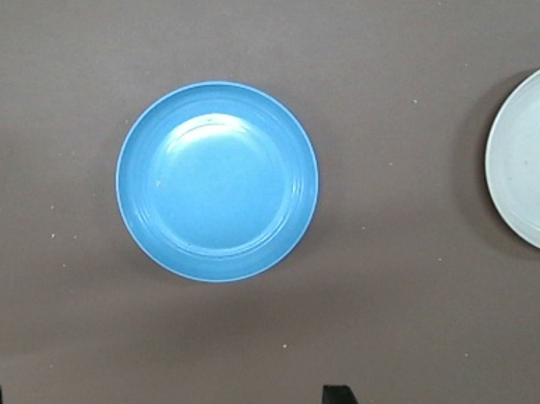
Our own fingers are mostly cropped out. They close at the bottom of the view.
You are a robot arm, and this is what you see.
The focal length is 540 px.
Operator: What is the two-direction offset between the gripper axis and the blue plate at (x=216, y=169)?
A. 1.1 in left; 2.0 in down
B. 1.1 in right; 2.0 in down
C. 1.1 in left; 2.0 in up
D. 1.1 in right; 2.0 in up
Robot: D. 1.1 in right; 2.0 in up
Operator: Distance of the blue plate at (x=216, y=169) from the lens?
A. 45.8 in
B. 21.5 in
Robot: B. 21.5 in
